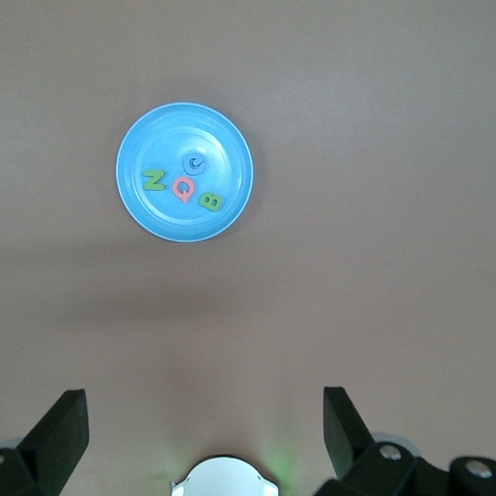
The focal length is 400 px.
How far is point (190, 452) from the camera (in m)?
0.701
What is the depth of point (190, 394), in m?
0.677
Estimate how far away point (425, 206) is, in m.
0.600
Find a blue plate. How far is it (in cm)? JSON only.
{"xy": [157, 138], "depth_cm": 58.5}
